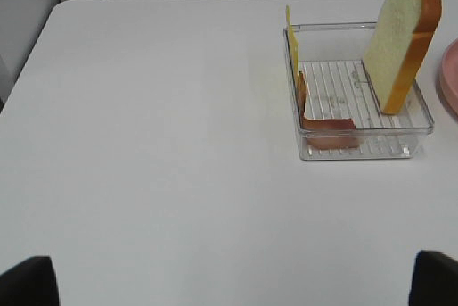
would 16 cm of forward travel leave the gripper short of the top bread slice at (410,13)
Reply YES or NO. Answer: YES
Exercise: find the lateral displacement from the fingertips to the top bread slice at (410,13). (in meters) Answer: 0.184 to the right
